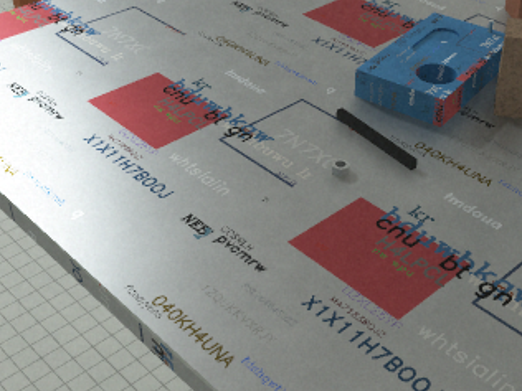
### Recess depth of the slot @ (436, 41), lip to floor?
About 0.4 cm

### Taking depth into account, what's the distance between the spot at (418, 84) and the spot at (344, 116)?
About 10.1 cm

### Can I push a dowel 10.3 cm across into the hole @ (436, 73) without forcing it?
No

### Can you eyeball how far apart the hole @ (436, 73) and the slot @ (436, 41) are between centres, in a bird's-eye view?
About 8.9 cm

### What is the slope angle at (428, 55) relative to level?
About 5°

